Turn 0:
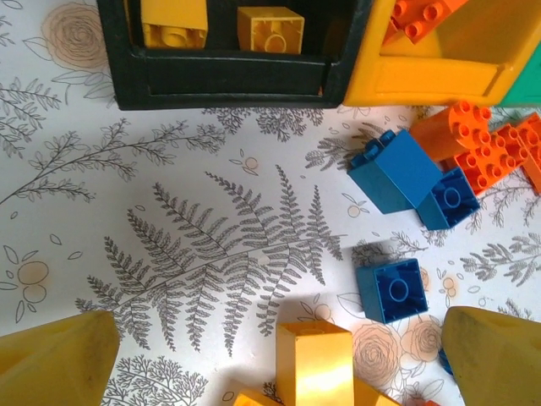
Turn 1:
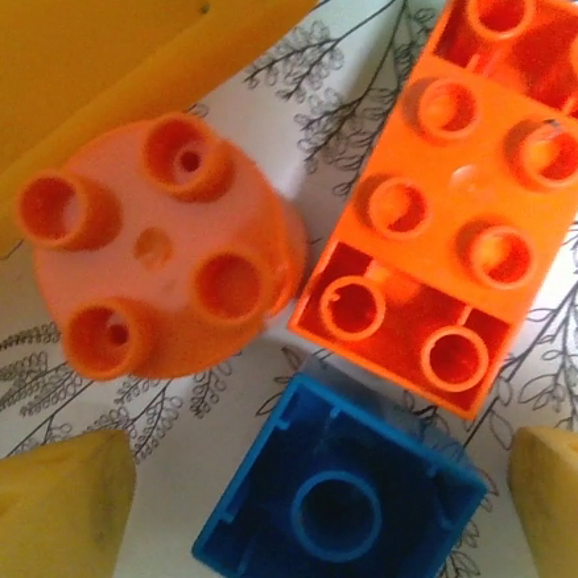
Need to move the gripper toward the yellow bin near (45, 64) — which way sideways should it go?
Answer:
left
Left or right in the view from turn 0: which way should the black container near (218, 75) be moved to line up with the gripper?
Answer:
right
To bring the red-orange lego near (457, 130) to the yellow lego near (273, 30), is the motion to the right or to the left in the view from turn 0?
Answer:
left
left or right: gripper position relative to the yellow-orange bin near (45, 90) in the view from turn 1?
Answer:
right
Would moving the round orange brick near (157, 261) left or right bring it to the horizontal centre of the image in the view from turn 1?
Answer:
right
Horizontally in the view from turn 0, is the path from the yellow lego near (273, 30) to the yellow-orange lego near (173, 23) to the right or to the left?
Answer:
left
